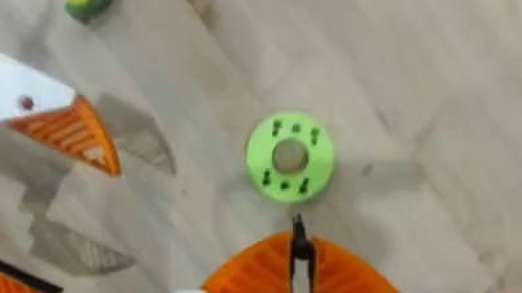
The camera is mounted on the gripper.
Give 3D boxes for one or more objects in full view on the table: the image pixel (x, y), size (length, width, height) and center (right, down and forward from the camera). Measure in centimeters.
green and yellow object: [289, 155], [8.9, 8.5, 2.1], [3.0, 1.2, 49.1] cm

